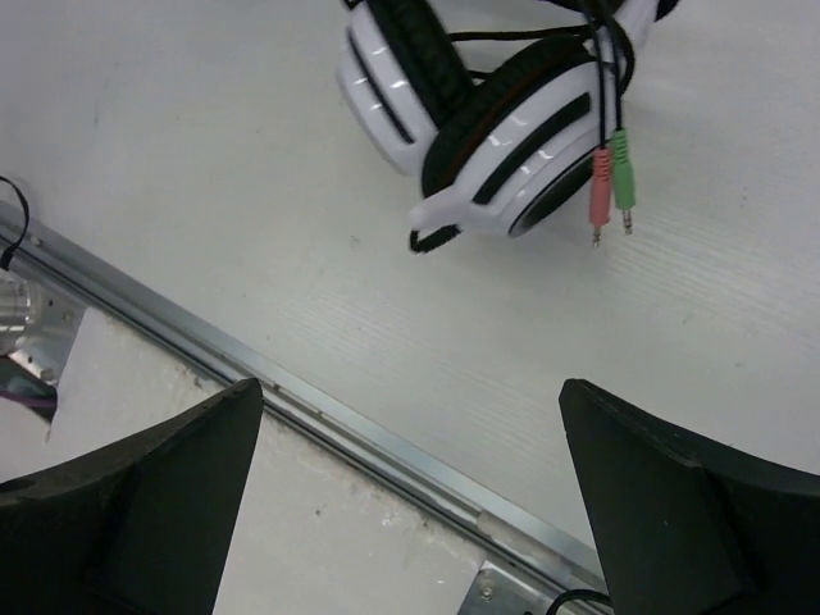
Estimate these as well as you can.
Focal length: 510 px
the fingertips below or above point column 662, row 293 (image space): below
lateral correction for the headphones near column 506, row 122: right
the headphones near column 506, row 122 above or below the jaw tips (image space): above
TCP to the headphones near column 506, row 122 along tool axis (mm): 116
